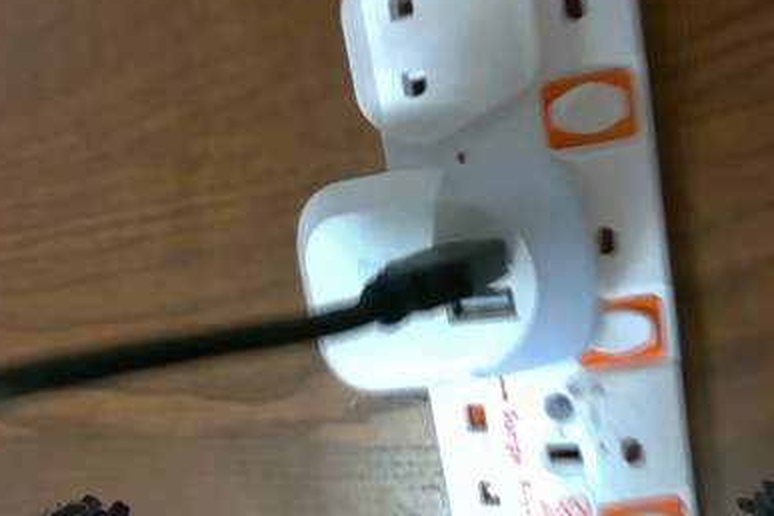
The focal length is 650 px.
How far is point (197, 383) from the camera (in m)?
0.243
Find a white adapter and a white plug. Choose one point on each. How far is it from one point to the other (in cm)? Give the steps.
White adapter: pixel (375, 219), depth ≈ 13.8 cm
White plug: pixel (437, 1), depth ≈ 15.2 cm
Gap across the image ≈ 5.5 cm
Depth gap = 15.2 − 13.8 = 1.4 cm
Total distance = √(gap across the image² + depth gap²) = √(5.5² + 1.4²) = 5.7 cm
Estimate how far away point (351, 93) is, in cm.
19.6
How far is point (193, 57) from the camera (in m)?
0.213
